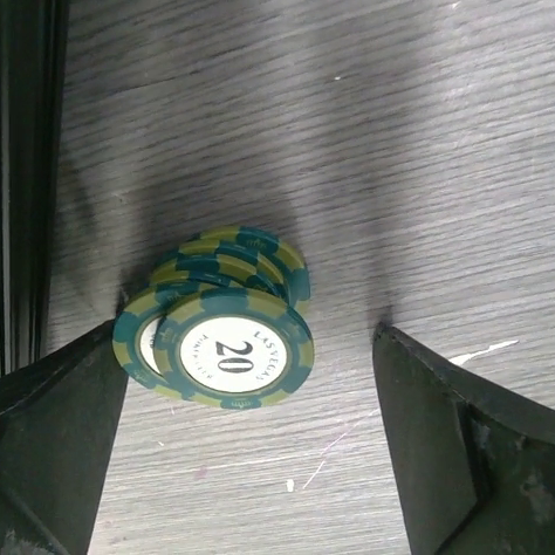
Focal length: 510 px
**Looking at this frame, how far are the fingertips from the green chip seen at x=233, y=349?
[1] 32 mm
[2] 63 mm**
1

